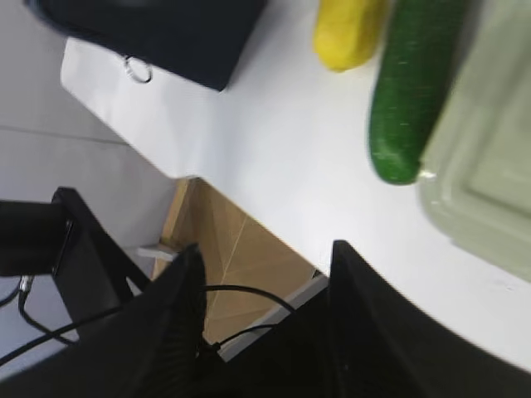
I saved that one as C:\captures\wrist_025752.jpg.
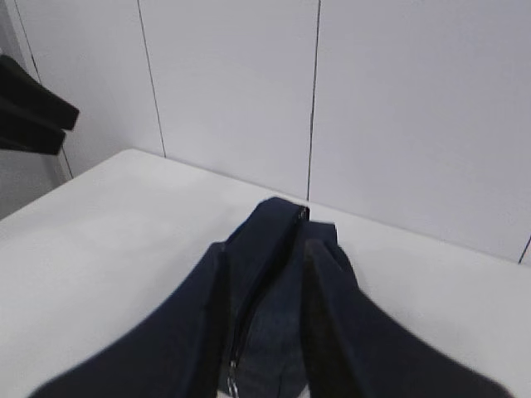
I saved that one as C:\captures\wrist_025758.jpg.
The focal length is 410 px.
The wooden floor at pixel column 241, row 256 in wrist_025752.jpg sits 151.1 cm from the camera.
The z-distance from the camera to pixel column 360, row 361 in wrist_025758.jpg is 6.4 cm.
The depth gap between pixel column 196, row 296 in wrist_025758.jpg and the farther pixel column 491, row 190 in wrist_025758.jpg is 51.5 cm.
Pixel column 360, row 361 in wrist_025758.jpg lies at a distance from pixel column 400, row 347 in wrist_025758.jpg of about 0.9 cm.
